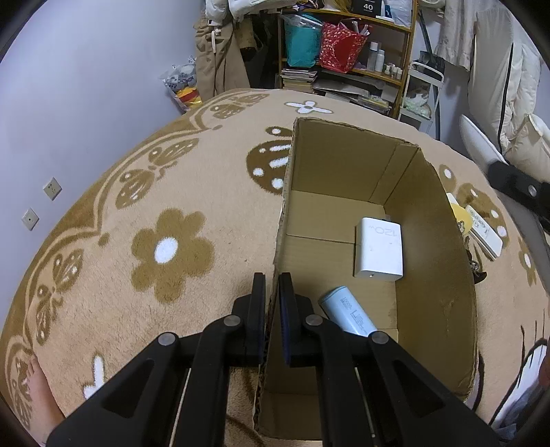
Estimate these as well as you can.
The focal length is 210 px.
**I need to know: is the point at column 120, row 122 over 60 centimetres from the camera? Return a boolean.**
True

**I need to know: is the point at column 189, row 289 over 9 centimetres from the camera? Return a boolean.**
True

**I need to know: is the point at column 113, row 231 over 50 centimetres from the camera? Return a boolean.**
False

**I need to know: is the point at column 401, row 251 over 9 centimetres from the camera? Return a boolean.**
True

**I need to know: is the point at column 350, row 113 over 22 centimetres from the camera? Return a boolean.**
True

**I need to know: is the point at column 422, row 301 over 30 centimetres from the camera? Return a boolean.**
False

